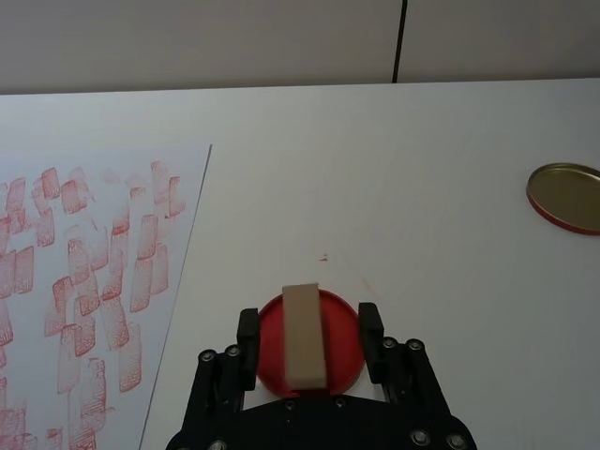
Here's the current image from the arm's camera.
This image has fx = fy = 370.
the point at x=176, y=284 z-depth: 24.4 cm
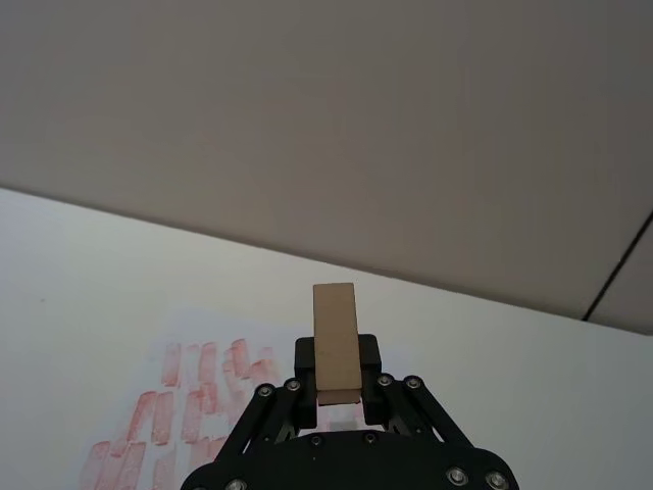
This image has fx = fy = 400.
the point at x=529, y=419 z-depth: 30.4 cm
